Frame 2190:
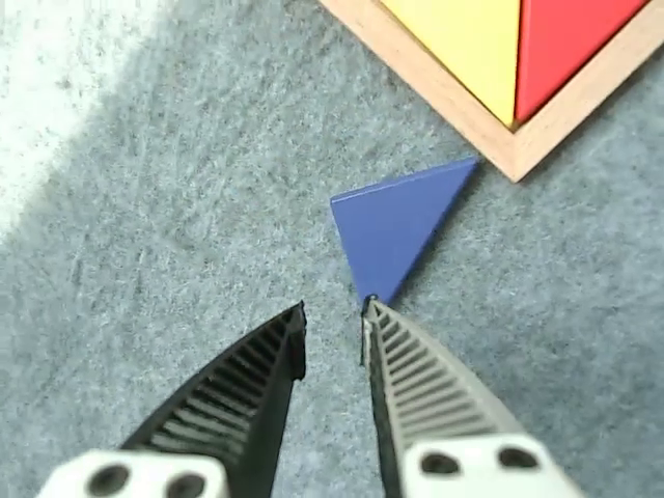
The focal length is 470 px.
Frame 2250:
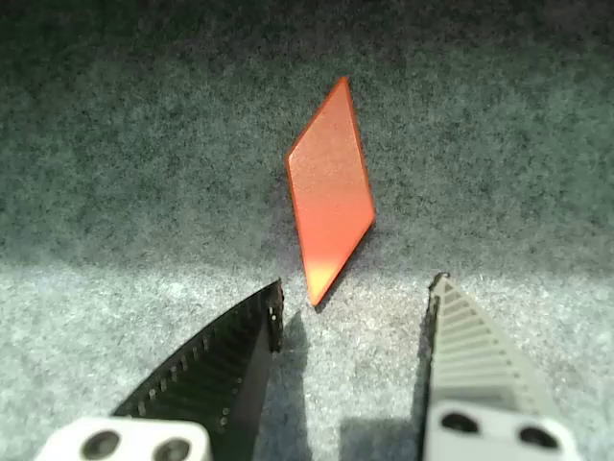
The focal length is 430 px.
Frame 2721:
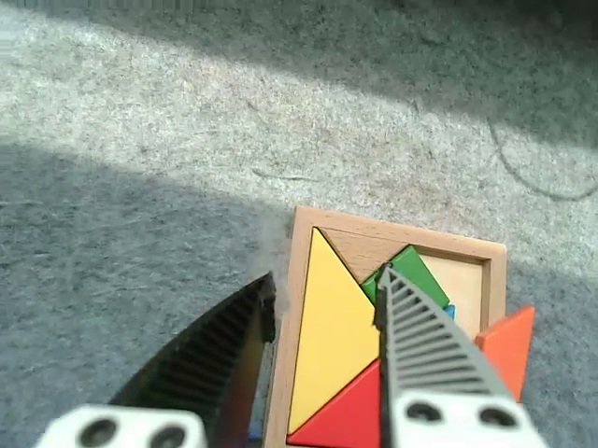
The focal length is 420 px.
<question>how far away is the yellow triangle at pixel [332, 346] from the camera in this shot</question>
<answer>The camera sees the yellow triangle at pixel [332, 346] at a depth of 7.9 inches.</answer>
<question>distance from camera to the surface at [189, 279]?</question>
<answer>The depth of the surface at [189, 279] is 7.9 inches.</answer>
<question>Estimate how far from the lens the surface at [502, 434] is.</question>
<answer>The surface at [502, 434] sits 2.7 inches from the camera.</answer>
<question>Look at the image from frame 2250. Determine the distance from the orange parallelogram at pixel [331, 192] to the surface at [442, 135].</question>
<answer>The orange parallelogram at pixel [331, 192] and the surface at [442, 135] are 1.8 inches apart.</answer>
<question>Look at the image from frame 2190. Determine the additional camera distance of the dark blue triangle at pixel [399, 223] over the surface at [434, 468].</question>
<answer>The additional distance from the camera to the dark blue triangle at pixel [399, 223], beyond the surface at [434, 468], is 2.9 inches.</answer>
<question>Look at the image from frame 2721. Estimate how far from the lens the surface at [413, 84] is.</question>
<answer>The camera's distance to the surface at [413, 84] comes out to 9.9 inches.</answer>
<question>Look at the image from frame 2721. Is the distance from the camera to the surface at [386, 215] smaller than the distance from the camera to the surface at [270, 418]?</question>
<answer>no</answer>
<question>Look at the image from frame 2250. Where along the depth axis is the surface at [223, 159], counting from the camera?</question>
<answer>Seen from the camera, the surface at [223, 159] lies at a depth of 5.9 inches.</answer>
